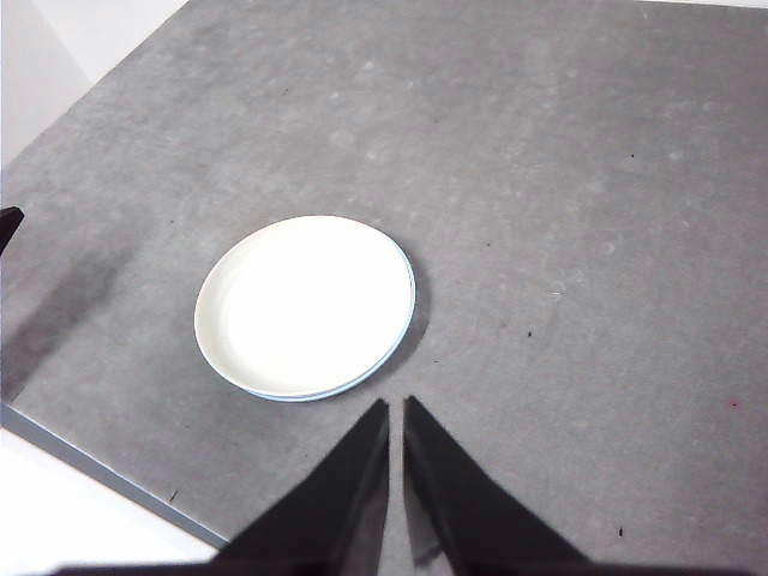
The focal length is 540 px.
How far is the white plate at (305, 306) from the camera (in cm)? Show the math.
Real size ≈ 21.2 cm
Edges: (196, 308), (413, 308)
Size in pixels = 413 − 196 = 217 px
Depth = focal length × real size / size in pixels = 540 × 21.2 / 217 = 52.8 cm
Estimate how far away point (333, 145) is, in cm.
65.8
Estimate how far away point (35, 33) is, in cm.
127.8
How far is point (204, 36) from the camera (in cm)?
85.5
